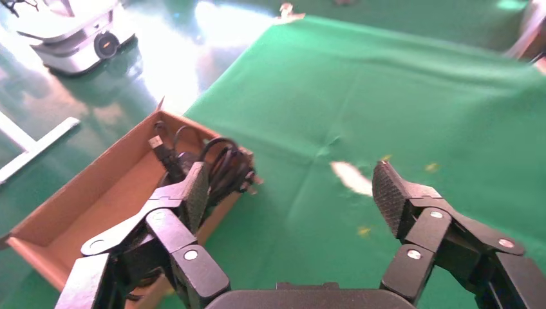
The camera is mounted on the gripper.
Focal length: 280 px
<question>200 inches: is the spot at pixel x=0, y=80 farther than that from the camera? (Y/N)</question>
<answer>N.</answer>
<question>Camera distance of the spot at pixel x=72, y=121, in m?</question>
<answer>1.684 metres.</answer>
